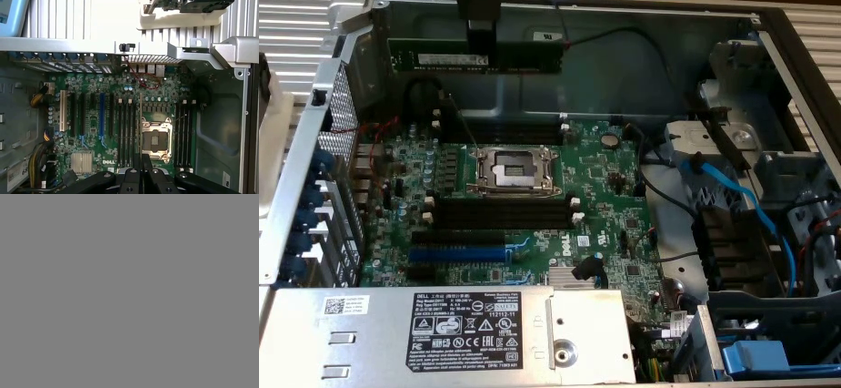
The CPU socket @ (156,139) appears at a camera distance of 0.351m.
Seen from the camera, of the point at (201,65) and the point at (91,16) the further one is the point at (91,16).
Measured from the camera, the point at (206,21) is 0.362m away.
